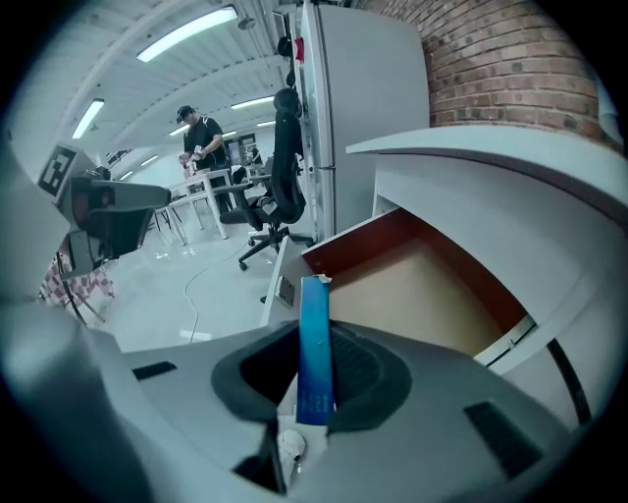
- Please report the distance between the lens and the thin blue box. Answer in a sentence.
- I'd say 9.5 centimetres.
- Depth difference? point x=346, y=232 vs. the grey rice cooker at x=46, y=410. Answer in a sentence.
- This photo doesn't show any grey rice cooker.
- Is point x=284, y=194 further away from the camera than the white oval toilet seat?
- I don't see any white oval toilet seat in this image.
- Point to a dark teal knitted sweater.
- I can't spot any dark teal knitted sweater.
